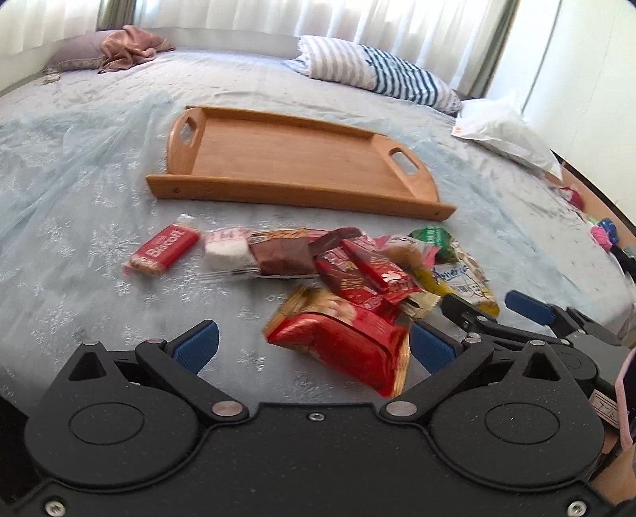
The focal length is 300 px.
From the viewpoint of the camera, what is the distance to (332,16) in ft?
4.28

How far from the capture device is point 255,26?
1300 mm

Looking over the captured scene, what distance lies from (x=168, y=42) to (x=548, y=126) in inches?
81.24

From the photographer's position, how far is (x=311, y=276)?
8.61 inches

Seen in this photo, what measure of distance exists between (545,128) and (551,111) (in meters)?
0.11

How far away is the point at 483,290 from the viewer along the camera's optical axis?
261 mm

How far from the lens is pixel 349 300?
0.22 meters

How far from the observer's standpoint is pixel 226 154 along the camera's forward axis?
0.36 meters

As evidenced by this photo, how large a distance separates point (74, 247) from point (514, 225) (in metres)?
0.64

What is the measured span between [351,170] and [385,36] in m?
1.60

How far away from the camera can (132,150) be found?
0.31m

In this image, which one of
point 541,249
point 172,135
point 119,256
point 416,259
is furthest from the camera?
point 541,249

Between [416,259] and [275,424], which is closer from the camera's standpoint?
[275,424]

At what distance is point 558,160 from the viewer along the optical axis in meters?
1.07

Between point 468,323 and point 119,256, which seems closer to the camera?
point 468,323

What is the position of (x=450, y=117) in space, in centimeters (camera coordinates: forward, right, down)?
(135.9, 71.4, -71.3)

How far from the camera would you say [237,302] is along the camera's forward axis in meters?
0.20

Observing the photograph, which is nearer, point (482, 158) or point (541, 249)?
point (541, 249)

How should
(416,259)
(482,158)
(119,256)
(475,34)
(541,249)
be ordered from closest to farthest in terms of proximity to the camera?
(119,256) < (416,259) < (541,249) < (482,158) < (475,34)

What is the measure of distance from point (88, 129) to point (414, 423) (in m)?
0.52

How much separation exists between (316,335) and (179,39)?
1.85 metres

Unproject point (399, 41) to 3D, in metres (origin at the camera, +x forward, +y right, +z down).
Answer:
(1.439, 0.507, -1.279)

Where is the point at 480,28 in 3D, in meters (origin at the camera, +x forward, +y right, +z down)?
(1.338, 1.098, -1.493)
